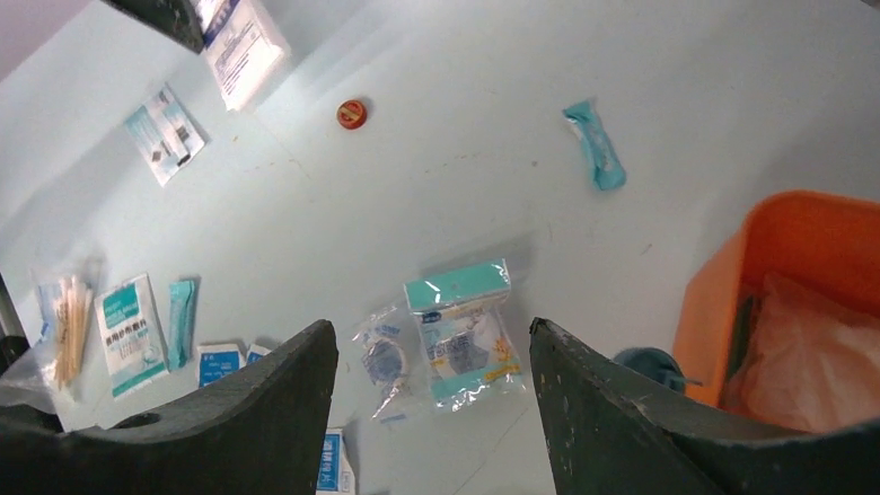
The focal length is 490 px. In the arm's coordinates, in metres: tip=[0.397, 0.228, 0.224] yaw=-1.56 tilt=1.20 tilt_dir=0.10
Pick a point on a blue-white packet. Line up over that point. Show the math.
Blue-white packet: pixel (335, 476)
Going straight down, the gripper lands at: (497, 381)
Offset right in the image ≈ -0.123 m
Offset up in the image ≈ -0.064 m
Image right, in the arm's axes = (cos(yaw), sin(yaw)) = (cos(-1.56), sin(-1.56)) = (0.011, -1.000)
Image up, in the arm's axes = (-sin(yaw), cos(yaw)) = (1.000, 0.011)
Move = offset right × image right + offset up × image up = -0.123 × (0.011, -1.000) + (-0.064) × (1.000, 0.011) = (-0.065, 0.122) m
Goal = tip + move = (0.397, 0.228) + (-0.065, 0.122) = (0.332, 0.350) m
Distance to move = √((-0.065)² + 0.122²) = 0.138 m
Lined up before the move (within 0.02 m)? 0.138 ≥ 0.02, so no
